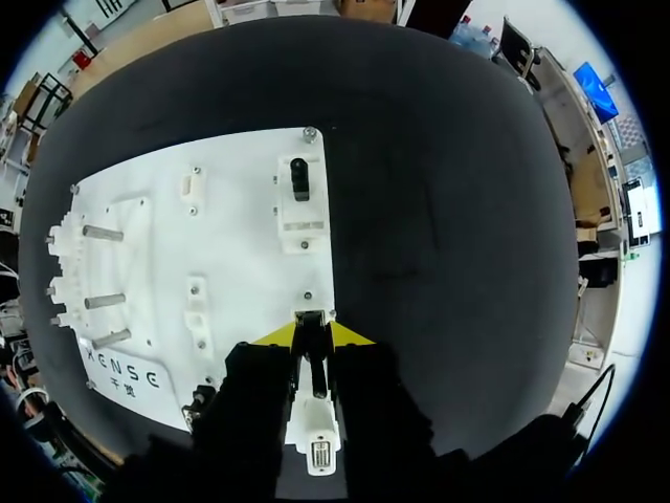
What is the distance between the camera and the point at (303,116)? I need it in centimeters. Roughly 15.7 cm.
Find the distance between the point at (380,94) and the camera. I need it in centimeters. Roughly 16.5 cm.
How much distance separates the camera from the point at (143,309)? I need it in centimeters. Roughly 12.3 cm.
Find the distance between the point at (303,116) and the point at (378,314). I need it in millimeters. Roughly 163 mm.
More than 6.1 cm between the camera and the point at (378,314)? Yes.
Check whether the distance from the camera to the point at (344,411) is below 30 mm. No.
